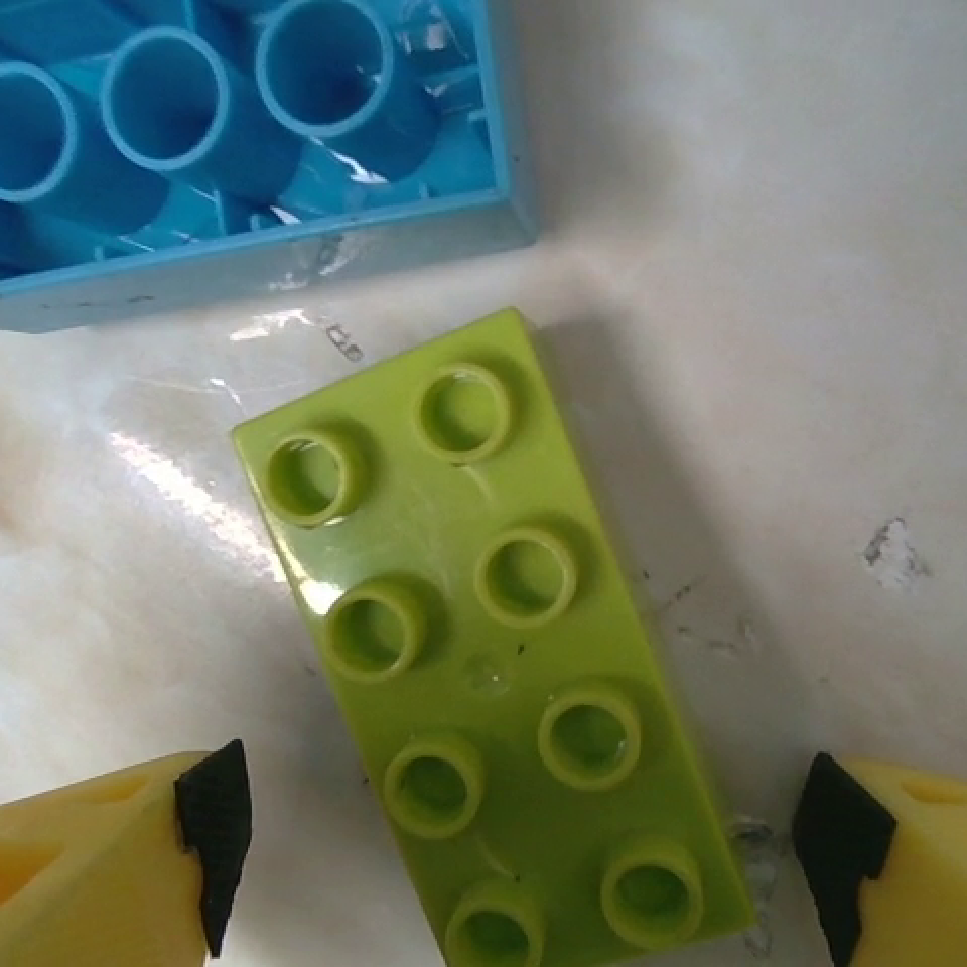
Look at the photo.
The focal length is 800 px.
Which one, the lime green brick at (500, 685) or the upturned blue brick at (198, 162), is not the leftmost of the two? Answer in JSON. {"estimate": "the lime green brick"}
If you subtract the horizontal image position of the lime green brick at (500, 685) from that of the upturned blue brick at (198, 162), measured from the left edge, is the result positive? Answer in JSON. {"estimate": "no"}
